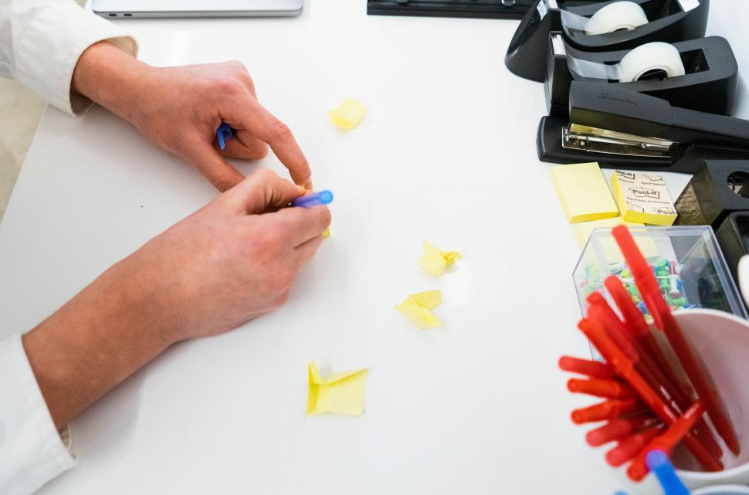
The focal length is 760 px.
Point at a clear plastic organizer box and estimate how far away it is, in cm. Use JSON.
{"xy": [670, 266], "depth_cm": 50.8}
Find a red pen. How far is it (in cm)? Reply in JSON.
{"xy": [674, 335], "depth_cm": 38.7}
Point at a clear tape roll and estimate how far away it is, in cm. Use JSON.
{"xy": [633, 63], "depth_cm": 57.2}
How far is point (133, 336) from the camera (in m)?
0.464
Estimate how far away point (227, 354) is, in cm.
48.5
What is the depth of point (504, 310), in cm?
50.4
